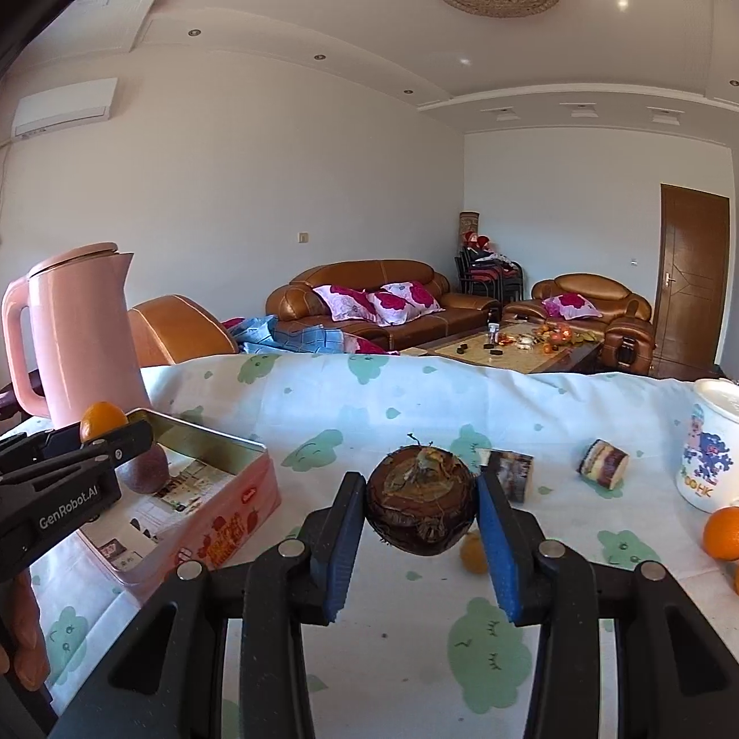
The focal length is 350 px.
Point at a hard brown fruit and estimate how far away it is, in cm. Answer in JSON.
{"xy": [421, 501], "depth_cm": 10.8}
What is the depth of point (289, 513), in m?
0.241
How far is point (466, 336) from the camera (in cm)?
205.4
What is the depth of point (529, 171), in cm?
362.2
